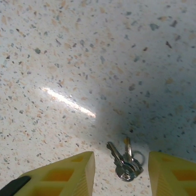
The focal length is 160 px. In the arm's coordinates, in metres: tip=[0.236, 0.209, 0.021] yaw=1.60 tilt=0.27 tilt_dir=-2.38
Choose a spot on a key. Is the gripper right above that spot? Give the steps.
Key: pixel (125, 161)
Going straight down, the gripper lands at: (124, 147)
Offset right in the picture ~ 0.001 m
Offset up in the picture ~ -0.010 m
Picture right, in the arm's axes = (cos(yaw), sin(yaw)) = (cos(1.60), sin(1.60)) = (-0.029, 1.000)
Picture up, in the arm's axes = (-sin(yaw), cos(yaw)) = (-1.000, -0.029)
Move = offset right * picture right + offset up * picture up = 0.001 * (-0.029, 1.000) + (-0.010) * (-1.000, -0.029) = (0.010, 0.001) m
New position = tip + move = (0.236, 0.209) + (0.010, 0.001) = (0.246, 0.210) m
Distance to move = sqrt(0.010**2 + 0.001**2) = 0.010 m
Lined up (within 0.02 m)? 0.010 < 0.02, so yes
